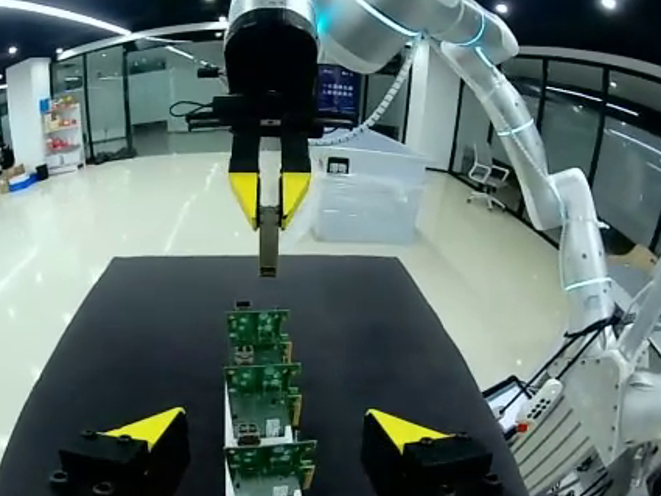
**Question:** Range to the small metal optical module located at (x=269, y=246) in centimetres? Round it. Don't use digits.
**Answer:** twenty-two centimetres

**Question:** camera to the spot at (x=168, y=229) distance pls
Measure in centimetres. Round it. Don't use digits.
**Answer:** two hundred sixty-one centimetres

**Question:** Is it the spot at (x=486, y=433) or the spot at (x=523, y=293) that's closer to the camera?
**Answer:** the spot at (x=486, y=433)

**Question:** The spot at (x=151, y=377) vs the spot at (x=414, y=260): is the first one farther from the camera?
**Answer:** no

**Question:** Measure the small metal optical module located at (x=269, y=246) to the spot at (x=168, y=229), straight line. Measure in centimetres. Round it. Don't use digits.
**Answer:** two hundred seventy-four centimetres

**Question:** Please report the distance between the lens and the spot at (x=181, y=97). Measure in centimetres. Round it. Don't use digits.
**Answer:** four hundred seventy-two centimetres

